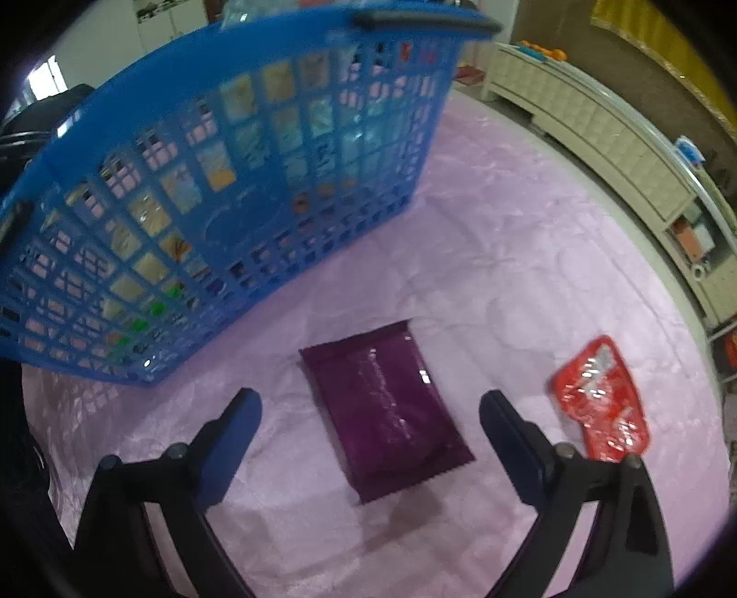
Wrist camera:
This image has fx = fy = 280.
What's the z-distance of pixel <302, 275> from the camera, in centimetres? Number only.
14.3
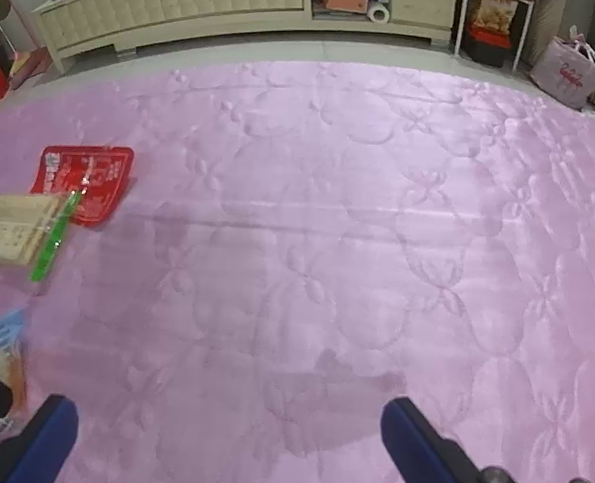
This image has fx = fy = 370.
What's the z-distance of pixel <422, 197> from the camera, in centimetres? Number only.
22.0
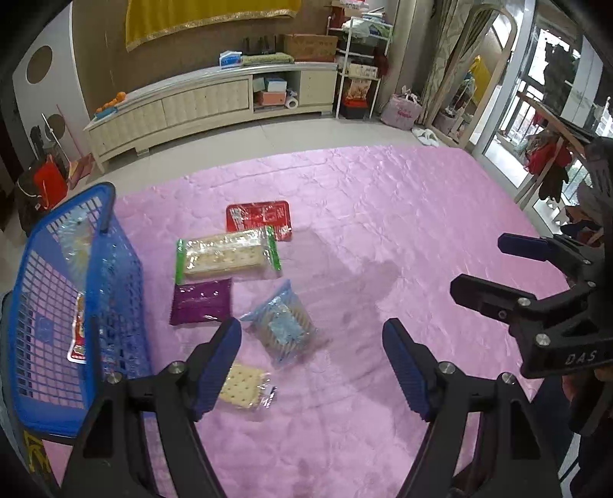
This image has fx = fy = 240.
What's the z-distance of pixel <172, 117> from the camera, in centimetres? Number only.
103.5
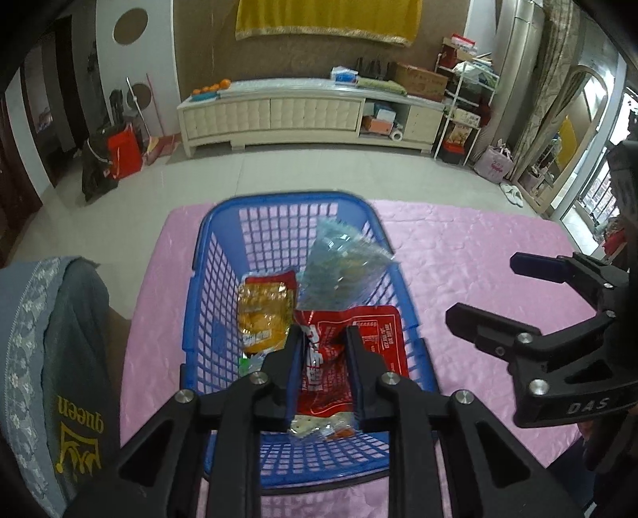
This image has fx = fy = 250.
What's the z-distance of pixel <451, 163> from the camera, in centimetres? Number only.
150.3
